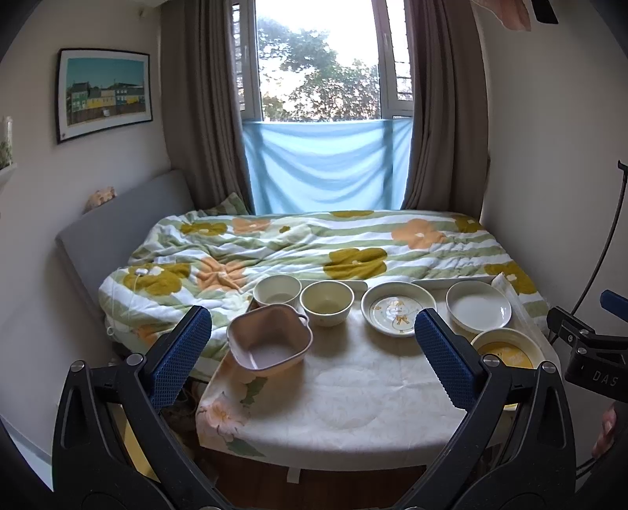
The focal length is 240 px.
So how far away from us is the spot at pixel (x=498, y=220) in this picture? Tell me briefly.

Depth: 1.31 m.

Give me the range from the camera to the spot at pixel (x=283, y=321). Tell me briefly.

Roughly 0.53 m.

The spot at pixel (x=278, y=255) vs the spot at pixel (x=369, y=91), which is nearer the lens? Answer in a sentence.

That would be the spot at pixel (x=278, y=255).

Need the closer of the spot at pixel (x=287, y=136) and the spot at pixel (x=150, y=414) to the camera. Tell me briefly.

The spot at pixel (x=150, y=414), by the look of it.

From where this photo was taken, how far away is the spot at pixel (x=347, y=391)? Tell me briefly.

Looks like 0.39 m.

